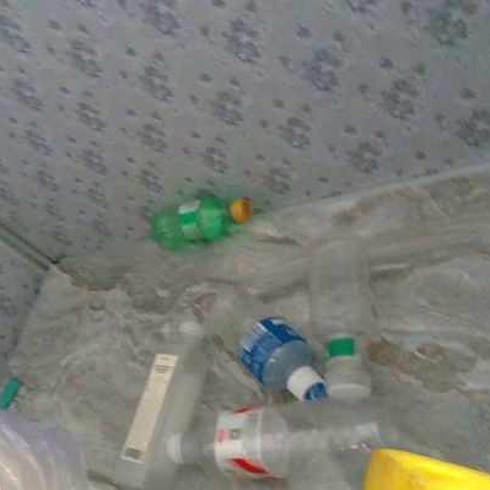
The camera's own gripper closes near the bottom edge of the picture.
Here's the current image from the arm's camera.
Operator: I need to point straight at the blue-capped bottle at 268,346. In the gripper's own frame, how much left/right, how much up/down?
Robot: 9.2 cm right; 17.8 cm down
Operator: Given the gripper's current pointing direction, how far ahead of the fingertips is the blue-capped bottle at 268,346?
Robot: around 34.1 cm
